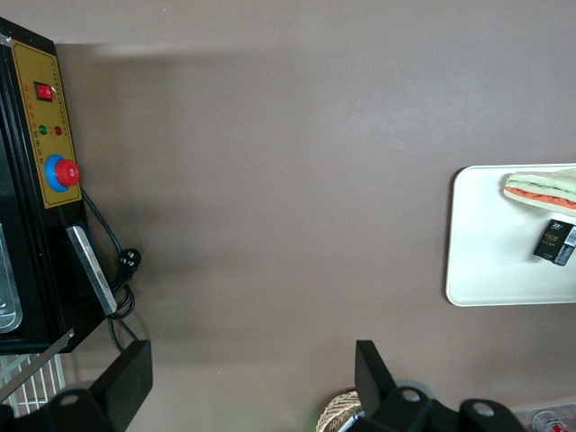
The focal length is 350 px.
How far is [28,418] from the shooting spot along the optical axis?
91 mm

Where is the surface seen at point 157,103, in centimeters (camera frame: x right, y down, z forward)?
(-21.1, -18.6, 55.4)

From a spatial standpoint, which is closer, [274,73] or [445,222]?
[274,73]

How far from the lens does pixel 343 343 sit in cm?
65.0

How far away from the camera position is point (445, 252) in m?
0.61

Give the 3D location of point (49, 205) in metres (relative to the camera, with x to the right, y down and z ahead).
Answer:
(-0.336, -0.021, 0.483)

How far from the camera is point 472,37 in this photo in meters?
0.53

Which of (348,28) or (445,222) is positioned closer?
(348,28)

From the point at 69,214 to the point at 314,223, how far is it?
0.39 meters

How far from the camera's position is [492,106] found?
55.5 cm

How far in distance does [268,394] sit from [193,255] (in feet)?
1.02

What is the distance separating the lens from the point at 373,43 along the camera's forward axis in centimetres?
53.6

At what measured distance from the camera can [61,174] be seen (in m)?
0.49

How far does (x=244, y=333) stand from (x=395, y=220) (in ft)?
1.11

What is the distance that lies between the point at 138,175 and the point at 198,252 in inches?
6.37

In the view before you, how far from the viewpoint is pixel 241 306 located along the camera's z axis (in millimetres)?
630

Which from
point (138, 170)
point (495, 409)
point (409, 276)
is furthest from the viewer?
point (409, 276)

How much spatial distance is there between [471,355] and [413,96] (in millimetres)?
486

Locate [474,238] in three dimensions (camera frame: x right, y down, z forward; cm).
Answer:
(32.0, 3.2, 60.3)

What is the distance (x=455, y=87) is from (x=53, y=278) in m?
0.66

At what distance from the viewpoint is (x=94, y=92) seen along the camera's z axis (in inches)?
21.56

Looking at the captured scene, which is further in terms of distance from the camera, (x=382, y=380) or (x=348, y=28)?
(x=348, y=28)

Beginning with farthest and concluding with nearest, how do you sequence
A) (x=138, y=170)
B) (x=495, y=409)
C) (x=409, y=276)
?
(x=409, y=276) > (x=138, y=170) > (x=495, y=409)
